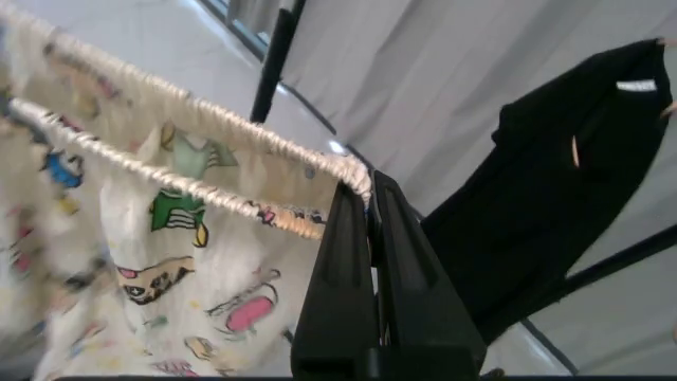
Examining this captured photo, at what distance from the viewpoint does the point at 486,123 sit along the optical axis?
1.277 metres

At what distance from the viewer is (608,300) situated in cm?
120.0

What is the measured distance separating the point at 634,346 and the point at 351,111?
54.78 inches

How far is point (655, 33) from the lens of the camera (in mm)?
890

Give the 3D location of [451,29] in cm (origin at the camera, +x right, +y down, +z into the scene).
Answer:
(41.6, -58.7, 123.6)

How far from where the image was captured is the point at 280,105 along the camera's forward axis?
1704 mm

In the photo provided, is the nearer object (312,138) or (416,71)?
(416,71)

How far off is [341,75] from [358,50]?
0.154m

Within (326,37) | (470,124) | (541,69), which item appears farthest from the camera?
(326,37)

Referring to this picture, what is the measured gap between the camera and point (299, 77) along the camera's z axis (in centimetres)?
173.6

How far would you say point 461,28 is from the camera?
121.0 centimetres

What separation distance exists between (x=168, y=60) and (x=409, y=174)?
1.219m

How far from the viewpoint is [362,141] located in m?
1.644

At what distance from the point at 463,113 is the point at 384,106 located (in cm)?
36.3

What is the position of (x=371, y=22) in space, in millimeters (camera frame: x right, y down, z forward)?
(143, -682, 1385)

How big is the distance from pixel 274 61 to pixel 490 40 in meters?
0.809

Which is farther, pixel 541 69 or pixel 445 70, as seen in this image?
pixel 445 70

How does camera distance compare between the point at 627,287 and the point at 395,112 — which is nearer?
the point at 627,287

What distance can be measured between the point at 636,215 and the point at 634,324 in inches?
16.57

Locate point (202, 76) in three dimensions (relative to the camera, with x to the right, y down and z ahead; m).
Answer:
(-0.628, -0.535, 1.599)

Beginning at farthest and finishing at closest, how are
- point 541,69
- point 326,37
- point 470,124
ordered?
1. point 326,37
2. point 470,124
3. point 541,69

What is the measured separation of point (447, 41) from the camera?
49.66 inches

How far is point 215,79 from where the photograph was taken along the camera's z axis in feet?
5.337
